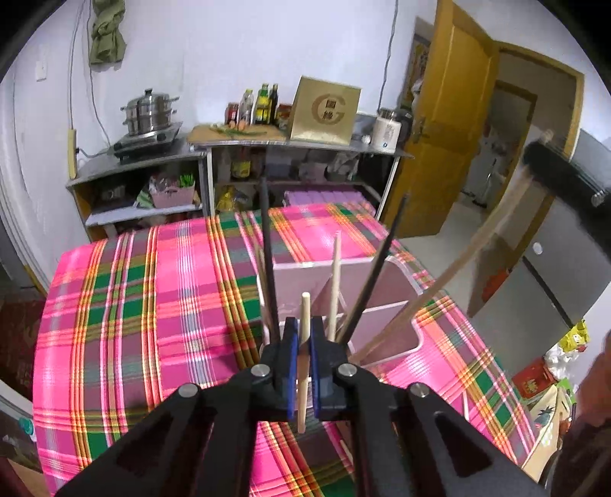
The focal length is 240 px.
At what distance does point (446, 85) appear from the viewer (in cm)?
93.7

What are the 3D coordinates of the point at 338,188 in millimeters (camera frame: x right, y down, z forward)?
(250, -505, 1531)

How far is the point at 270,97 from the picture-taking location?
1.10m

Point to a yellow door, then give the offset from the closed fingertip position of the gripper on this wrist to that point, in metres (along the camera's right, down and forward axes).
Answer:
[451, 126], offset (1.029, -0.973, 1.046)

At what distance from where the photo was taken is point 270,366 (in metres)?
0.08

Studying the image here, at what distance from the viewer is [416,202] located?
5.114 ft

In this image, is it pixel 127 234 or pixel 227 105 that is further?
pixel 227 105

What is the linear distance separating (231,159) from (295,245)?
101.9cm

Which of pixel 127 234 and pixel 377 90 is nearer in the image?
pixel 127 234

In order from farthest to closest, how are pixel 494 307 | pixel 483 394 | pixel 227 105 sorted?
1. pixel 227 105
2. pixel 494 307
3. pixel 483 394

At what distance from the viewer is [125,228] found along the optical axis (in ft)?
3.54

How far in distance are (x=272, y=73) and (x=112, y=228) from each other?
1.29 metres

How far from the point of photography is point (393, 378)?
27.4cm

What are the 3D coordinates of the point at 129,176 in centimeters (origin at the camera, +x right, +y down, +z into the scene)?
(-88.4, -44.3, 90.2)

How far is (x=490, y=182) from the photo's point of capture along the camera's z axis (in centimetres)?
286.9

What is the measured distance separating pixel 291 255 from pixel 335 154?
46.98 inches

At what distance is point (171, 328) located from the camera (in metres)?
0.28

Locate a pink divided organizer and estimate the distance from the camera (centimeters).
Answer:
(386,310), 21.4 centimeters

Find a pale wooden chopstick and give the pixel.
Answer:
(302, 398)

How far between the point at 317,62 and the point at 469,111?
114.3cm
